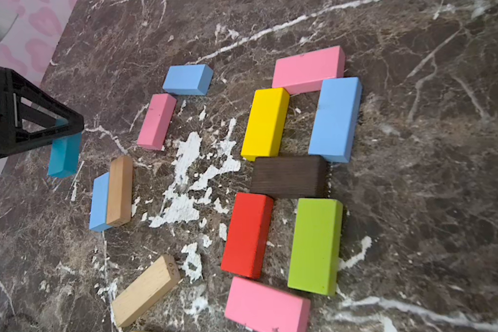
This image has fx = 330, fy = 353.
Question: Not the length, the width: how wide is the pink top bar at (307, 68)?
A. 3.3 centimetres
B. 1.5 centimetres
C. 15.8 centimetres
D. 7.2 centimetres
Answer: A

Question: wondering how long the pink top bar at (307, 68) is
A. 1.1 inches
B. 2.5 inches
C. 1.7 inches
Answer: B

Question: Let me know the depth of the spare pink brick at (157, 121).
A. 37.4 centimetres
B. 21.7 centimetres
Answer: A

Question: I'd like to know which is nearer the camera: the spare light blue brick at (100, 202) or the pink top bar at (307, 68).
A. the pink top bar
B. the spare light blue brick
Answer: A

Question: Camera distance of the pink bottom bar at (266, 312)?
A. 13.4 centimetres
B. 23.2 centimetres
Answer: B

